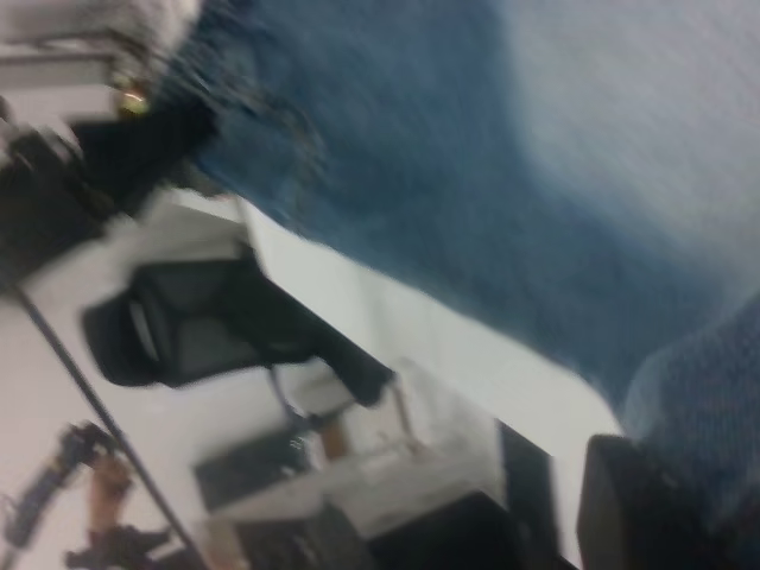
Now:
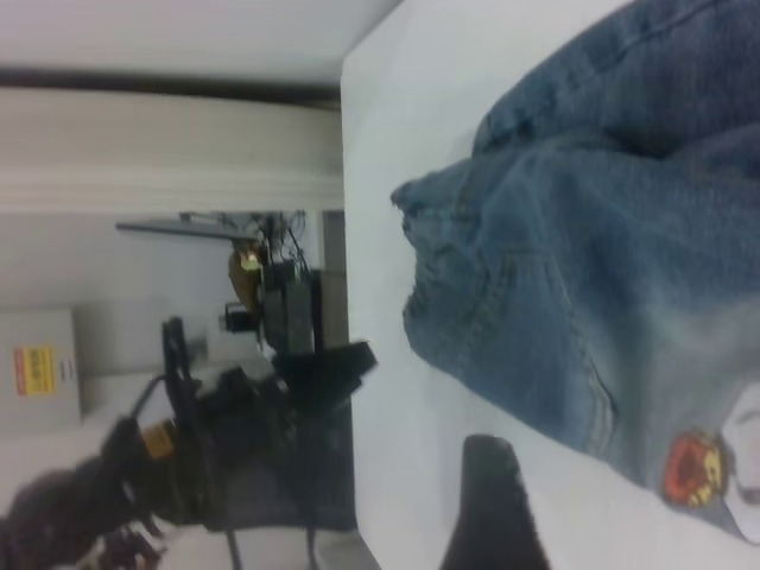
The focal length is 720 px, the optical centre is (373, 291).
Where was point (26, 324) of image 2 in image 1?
out of view
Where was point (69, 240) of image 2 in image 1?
out of view
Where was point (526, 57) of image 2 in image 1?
out of view
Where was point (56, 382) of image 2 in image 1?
out of view
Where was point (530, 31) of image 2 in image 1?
out of view
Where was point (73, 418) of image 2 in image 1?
out of view
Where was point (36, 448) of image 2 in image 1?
out of view
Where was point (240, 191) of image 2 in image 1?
out of view
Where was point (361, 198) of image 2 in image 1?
out of view
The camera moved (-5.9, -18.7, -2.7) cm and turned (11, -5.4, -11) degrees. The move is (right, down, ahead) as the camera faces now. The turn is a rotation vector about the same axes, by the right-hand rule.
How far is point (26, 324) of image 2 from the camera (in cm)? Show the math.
Match in image 1: out of view, so can't triangulate
Depth ≈ 316.2 cm
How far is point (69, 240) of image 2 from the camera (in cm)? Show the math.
Match in image 1: out of view, so can't triangulate
Depth ≈ 321.4 cm
